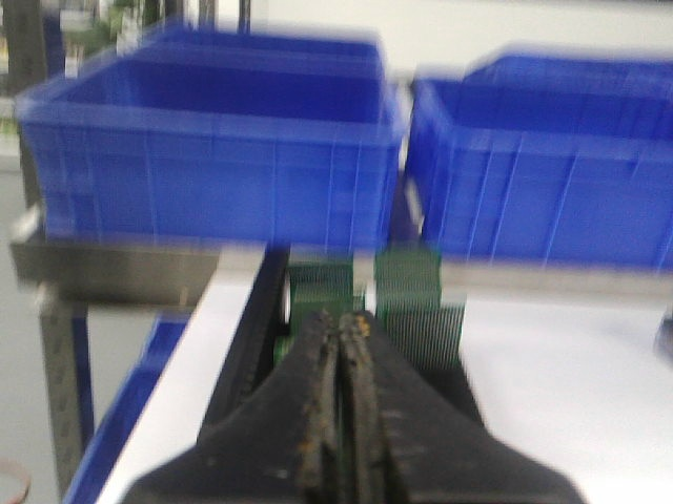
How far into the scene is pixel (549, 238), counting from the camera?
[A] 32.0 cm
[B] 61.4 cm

[B]

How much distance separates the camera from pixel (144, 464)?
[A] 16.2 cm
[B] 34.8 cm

[B]

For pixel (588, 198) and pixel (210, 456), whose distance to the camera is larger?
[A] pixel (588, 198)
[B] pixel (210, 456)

[A]

